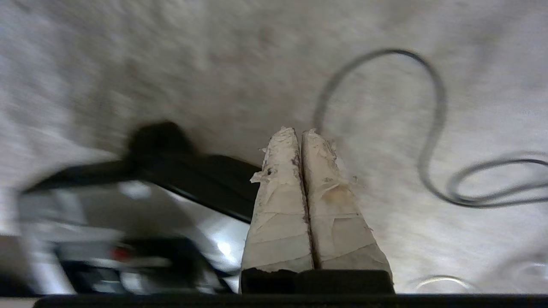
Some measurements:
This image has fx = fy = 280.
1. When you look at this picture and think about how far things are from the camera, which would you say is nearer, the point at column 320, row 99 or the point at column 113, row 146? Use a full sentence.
Of the point at column 320, row 99 and the point at column 113, row 146, the one in front from the camera's view is the point at column 320, row 99.
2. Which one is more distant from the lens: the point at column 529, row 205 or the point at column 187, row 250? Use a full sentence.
Depth comparison of the point at column 529, row 205 and the point at column 187, row 250: the farther is the point at column 529, row 205.
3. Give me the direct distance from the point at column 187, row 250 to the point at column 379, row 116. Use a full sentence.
distance from the point at column 187, row 250 to the point at column 379, row 116 is roughly 15.8 inches
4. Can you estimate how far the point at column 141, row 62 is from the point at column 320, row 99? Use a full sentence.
The direct distance between the point at column 320, row 99 and the point at column 141, row 62 works out to 13.8 inches.
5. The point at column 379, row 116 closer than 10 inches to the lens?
no
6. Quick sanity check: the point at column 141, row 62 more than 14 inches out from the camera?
yes
